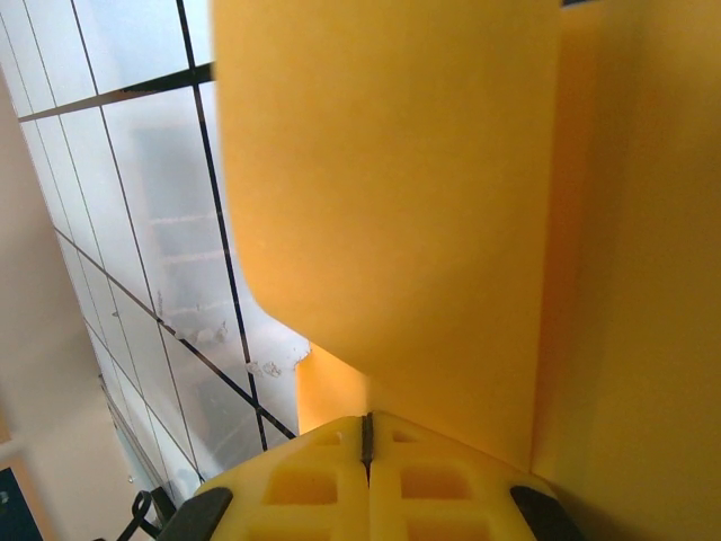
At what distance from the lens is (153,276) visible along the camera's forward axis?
0.200 metres

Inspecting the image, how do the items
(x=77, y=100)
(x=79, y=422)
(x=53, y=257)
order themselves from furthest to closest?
1. (x=79, y=422)
2. (x=53, y=257)
3. (x=77, y=100)

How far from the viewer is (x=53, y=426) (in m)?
0.524

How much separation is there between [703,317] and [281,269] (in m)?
0.080

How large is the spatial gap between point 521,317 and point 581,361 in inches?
0.39

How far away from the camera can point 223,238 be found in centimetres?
12.7

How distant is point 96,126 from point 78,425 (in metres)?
0.485

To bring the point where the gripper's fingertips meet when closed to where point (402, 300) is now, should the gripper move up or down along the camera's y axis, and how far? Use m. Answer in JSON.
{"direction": "up", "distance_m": 0.030}

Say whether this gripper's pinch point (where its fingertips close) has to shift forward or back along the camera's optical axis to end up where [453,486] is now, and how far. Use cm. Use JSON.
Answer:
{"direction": "back", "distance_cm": 2.3}

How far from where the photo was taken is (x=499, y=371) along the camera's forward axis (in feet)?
0.233

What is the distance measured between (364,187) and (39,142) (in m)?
0.377

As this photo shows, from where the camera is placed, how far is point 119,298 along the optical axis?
0.915ft

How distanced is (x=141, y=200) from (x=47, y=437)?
1.637 ft

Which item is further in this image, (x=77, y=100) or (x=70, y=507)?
(x=70, y=507)

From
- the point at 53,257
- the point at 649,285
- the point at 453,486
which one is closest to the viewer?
the point at 649,285

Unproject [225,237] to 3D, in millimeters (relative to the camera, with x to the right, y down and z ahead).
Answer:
(-38, -11, 126)

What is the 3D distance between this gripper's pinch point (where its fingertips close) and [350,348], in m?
0.019

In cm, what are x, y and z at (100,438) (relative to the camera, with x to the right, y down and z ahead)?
(-33.3, 21.0, 56.7)

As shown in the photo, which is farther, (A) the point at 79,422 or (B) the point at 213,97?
(A) the point at 79,422

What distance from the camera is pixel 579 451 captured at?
64 mm

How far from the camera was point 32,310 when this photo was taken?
0.475 meters

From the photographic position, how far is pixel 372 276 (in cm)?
8.3

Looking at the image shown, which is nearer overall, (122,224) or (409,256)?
(409,256)

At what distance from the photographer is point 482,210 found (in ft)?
0.209

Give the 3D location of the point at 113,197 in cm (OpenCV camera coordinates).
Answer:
(-12.0, -3.8, 21.5)

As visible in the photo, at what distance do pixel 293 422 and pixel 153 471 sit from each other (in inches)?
14.54

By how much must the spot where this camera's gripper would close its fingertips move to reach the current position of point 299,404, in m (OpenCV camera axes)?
(-0.018, -0.002, 0.020)
